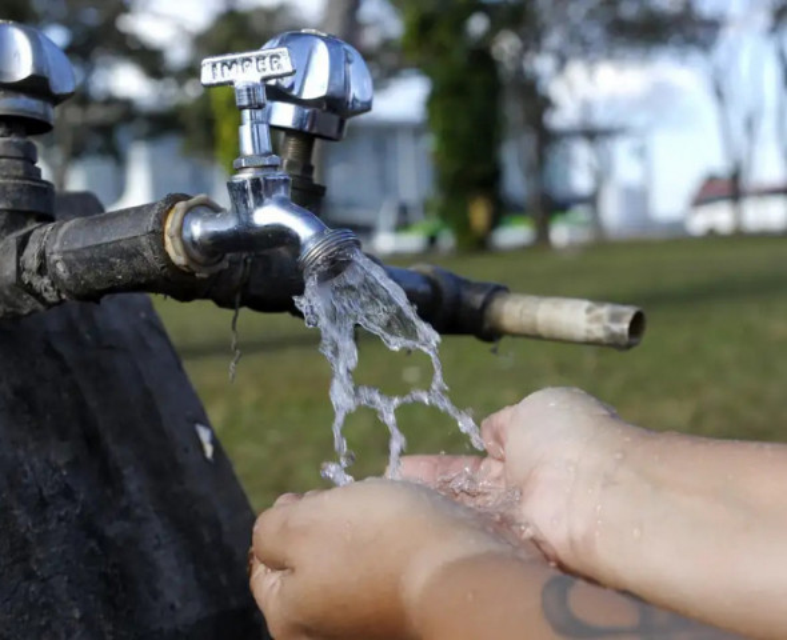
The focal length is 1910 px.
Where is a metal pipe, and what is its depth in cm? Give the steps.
Pixel: (564, 320)
Edge pixels: (486, 312), (644, 327)
Apparent span = √((644 − 486)² + (327 − 312)²) = 159 px
True span ≈ 8.2 cm
Depth = focal length × true span / apparent span = 1910 × 8.2 / 159 = 98.5 cm
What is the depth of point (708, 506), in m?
0.71
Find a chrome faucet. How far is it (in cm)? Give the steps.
Pixel: (259, 180)
Edge pixels: (238, 55), (270, 247)
Apparent span = √((270 − 238)² + (247 − 55)²) = 195 px
True span ≈ 8.2 cm
Depth = focal length × true span / apparent span = 1910 × 8.2 / 195 = 80.3 cm
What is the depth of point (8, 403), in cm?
89.4
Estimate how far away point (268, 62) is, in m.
0.79
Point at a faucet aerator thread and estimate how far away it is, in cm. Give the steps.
Pixel: (328, 254)
Edge pixels: (303, 270), (356, 236)
Apparent span = √((356 − 303)² + (270 − 236)²) = 63 px
True span ≈ 2.6 cm
Depth = focal length × true span / apparent span = 1910 × 2.6 / 63 = 78.8 cm
